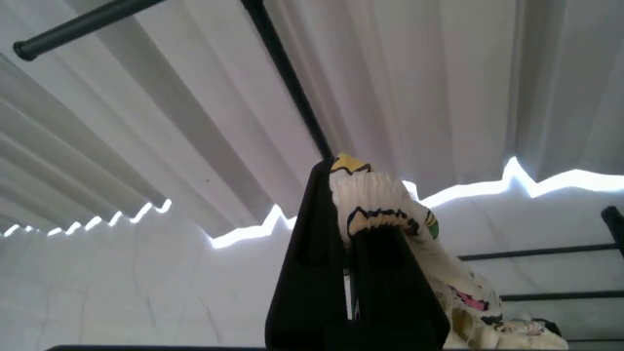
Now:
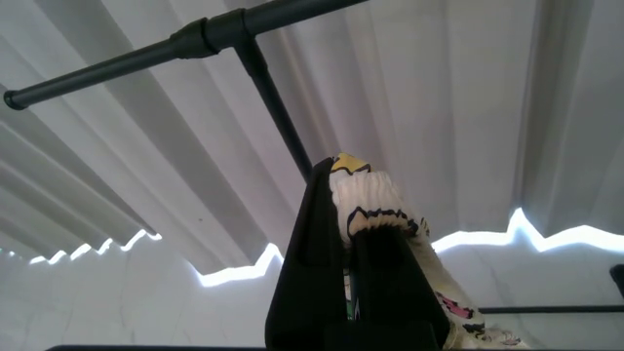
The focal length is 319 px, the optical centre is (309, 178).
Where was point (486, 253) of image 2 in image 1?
[482, 202]
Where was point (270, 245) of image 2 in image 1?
[275, 206]
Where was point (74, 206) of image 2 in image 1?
[84, 179]
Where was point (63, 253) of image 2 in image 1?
[78, 225]
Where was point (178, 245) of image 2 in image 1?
[188, 209]
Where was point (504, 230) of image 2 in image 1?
[499, 179]
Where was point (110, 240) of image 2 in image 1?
[120, 213]
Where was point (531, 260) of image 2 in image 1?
[526, 207]
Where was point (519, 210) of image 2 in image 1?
[513, 159]
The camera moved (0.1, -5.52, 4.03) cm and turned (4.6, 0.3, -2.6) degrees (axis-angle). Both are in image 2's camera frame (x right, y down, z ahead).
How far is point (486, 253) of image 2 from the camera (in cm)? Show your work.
In image 1: (482, 202)
Lens distortion: small
Corrected for the turn = (482, 202) rotated by (-4.6, -0.3, 2.6) degrees = (480, 236)
Shift in y = 236 − 253 = -17 px
Pixels from centre = 236 − 178 = 58 px
Depth = (focal length × move down − pixels from centre × move ahead) / shift = (319 × (-5.52) − 58 × 4.03) / (-17) = (-1760.88 − 233.74) / (-17) = -1994.62 / (-17) = 117.3 cm
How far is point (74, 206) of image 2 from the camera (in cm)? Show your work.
In image 1: (84, 179)
Lens distortion: small
Corrected for the turn = (84, 179) rotated by (-4.6, -0.3, 2.6) degrees = (81, 194)
Shift in y = 194 − 206 = -12 px
Pixels from centre = 194 − 178 = 16 px
Depth = (focal length × move down − pixels from centre × move ahead) / shift = (319 × (-5.52) − 16 × 4.03) / (-12) = (-1760.88 − 64.48) / (-12) = -1825.36 / (-12) = 152.1 cm
